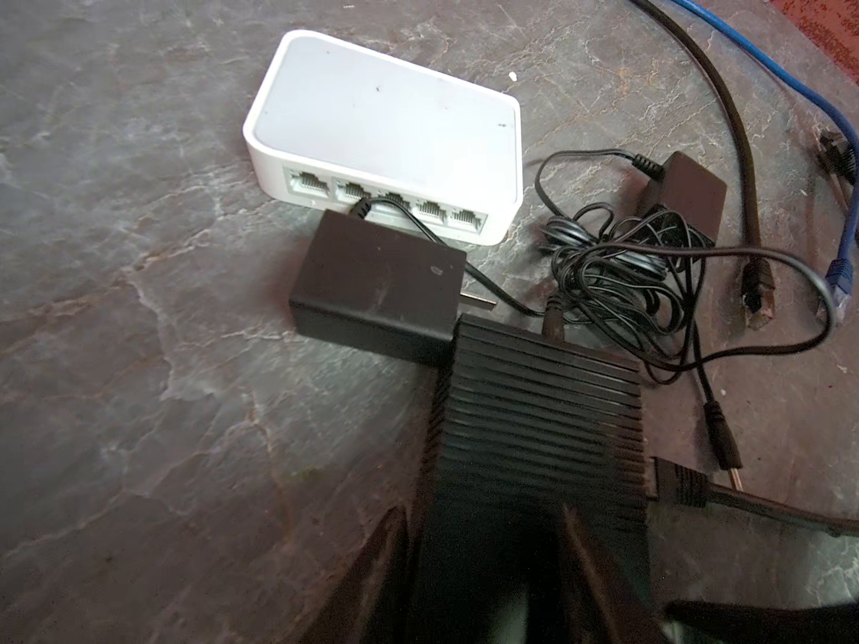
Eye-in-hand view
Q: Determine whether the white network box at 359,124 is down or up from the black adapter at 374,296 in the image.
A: up
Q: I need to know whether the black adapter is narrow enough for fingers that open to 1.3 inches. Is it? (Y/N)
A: N
